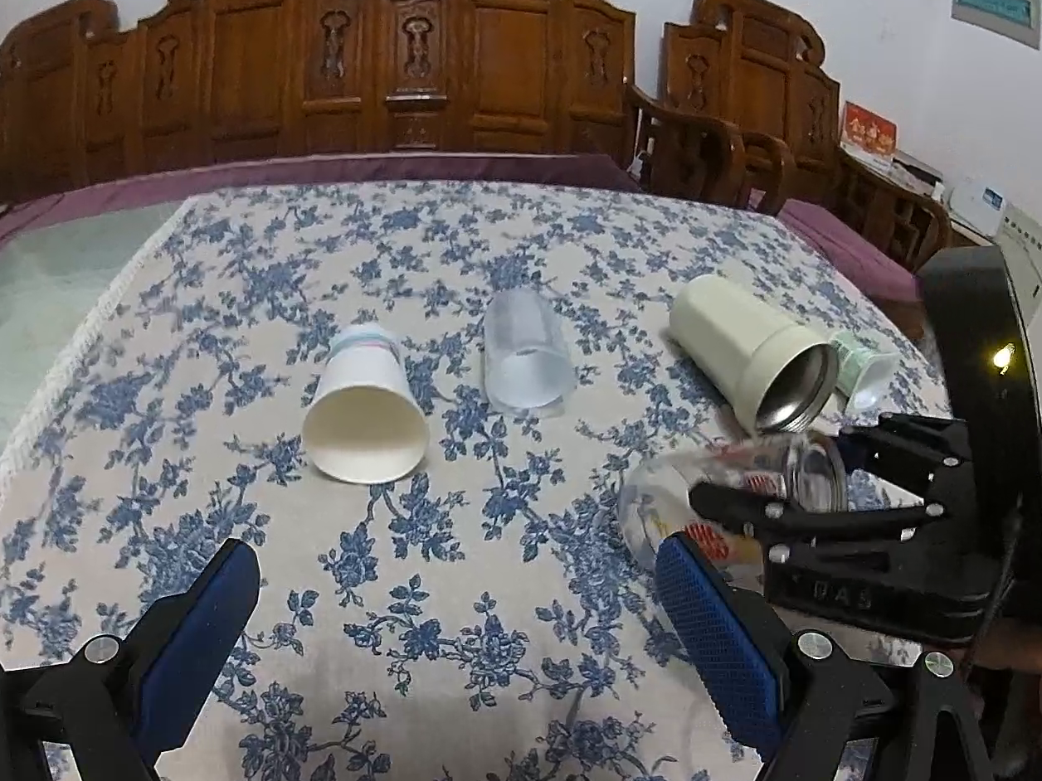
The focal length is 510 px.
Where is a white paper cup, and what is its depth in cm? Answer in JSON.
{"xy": [365, 410], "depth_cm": 26.9}
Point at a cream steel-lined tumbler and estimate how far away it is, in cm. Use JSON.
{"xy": [749, 352], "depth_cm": 30.9}
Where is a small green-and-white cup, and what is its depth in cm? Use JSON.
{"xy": [861, 370], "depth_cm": 34.0}
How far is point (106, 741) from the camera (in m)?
0.045
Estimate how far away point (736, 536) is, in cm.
18.4
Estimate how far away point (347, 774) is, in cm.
17.2
